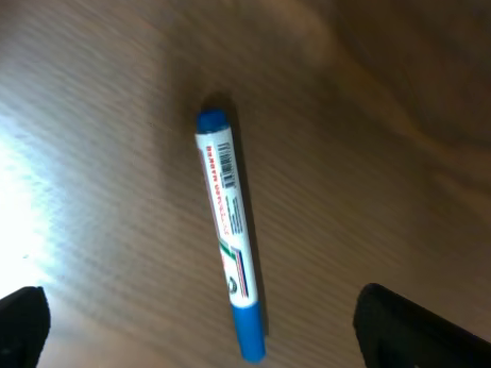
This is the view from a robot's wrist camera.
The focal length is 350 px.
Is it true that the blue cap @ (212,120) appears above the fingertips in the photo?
Yes.

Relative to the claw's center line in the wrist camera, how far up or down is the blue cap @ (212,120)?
The TCP, moving up or down in the tool frame to center on the blue cap @ (212,120), needs to go 1.3in up.

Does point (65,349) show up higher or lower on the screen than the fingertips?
In the image, point (65,349) appears lower than the fingertips.

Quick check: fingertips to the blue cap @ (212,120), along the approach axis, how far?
Ignoring sideways offset, the blue cap @ (212,120) is ahead of the fingertips along the gripper's axis by 3.0in.

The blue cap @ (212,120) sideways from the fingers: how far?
In the left-right direction, the blue cap @ (212,120) is displaced from the claw by 0.2in to the right.

